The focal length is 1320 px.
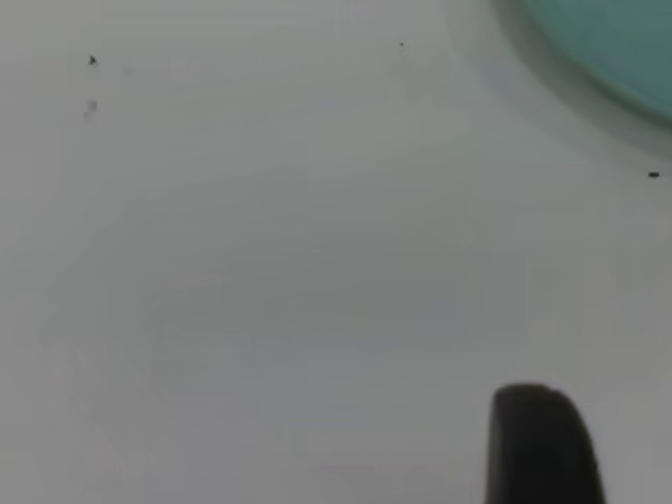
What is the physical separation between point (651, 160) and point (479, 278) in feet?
0.248

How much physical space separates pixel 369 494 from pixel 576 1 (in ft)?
0.648

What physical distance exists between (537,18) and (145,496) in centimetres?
21.4

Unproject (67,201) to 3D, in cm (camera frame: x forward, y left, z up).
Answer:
(46.9, 9.6, 1.8)

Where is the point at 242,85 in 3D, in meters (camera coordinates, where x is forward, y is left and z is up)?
(0.484, 0.035, 0.062)

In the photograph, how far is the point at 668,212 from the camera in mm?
453

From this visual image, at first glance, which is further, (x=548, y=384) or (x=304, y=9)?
(x=304, y=9)

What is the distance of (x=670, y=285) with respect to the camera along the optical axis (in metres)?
0.443

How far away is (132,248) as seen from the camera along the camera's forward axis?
18.11 inches

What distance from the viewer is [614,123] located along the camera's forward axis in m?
0.468

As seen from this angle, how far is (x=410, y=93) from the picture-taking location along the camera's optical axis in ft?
1.570

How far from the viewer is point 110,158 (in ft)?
1.559

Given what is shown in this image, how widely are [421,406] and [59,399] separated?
0.391 ft

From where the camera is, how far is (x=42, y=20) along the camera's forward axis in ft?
1.642

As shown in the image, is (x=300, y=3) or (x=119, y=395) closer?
(x=119, y=395)

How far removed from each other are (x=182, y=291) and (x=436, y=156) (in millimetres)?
102

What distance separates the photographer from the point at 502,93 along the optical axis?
47.6 cm

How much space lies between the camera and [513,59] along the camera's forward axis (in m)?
0.482

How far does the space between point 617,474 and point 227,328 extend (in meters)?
0.135

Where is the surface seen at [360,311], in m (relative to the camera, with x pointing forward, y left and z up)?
(0.446, -0.008, -0.020)
